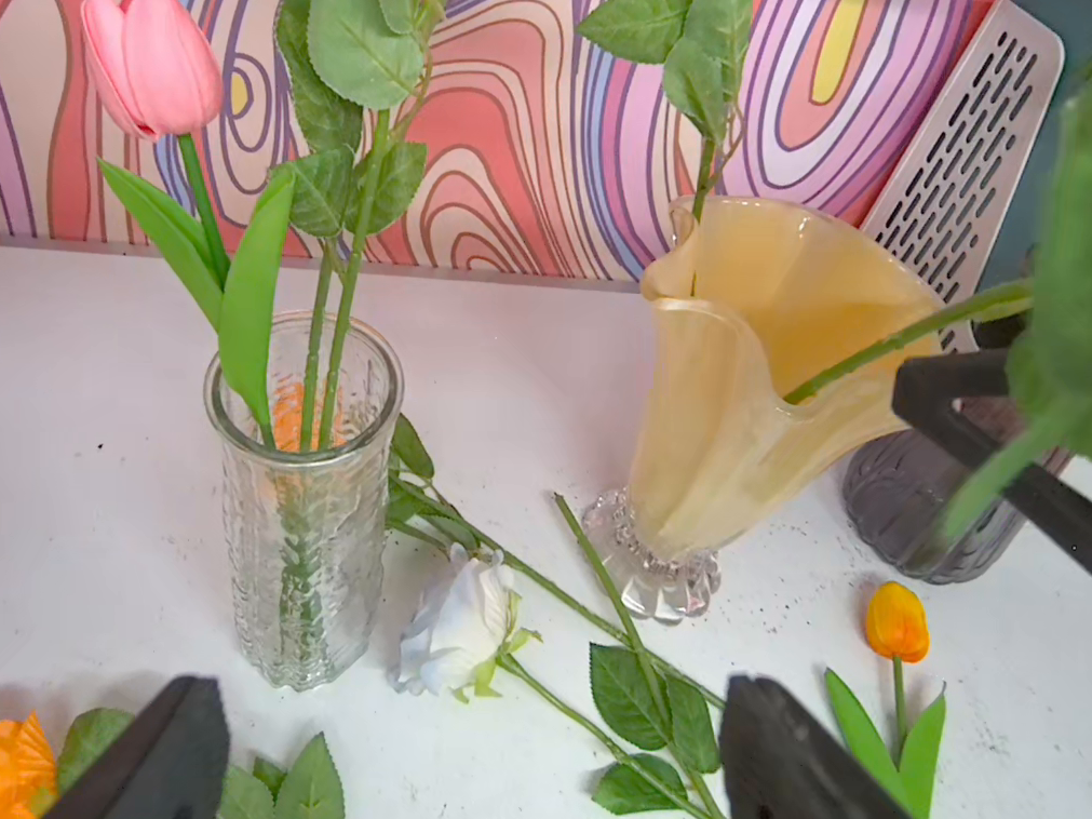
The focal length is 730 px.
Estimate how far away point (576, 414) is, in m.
0.566
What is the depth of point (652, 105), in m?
0.610
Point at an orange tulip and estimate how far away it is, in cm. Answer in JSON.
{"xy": [894, 618], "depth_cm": 44.8}
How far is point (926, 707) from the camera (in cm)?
42.3
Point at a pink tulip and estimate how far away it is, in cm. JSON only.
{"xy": [150, 61], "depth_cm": 21.2}
